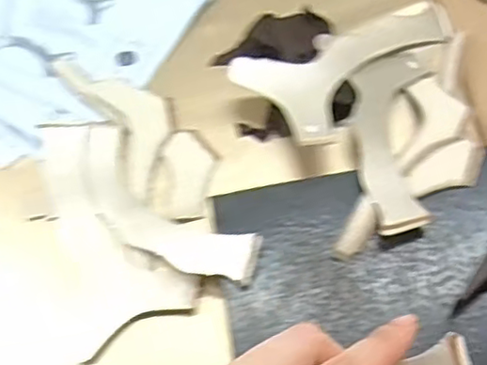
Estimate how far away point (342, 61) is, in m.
0.501
